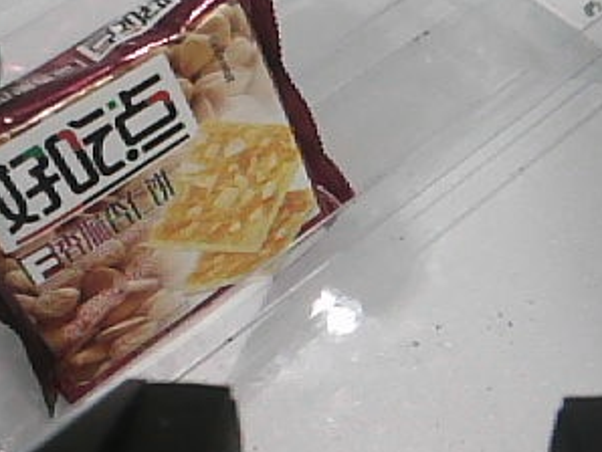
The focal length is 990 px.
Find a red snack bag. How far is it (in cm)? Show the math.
Position in the image: (142, 172)
Opposite edges: (60, 55), (207, 301)
Apparent size = sqrt((207 - 60)^2 + (301 - 55)^2) = 287 px
Actual size ≈ 11.1 cm
Distance from the camera = focal length * actual size / apparent size = 990 * 11.1 / 287 = 38.3 cm
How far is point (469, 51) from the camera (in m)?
0.51
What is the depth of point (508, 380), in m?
0.41
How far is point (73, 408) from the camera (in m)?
0.39
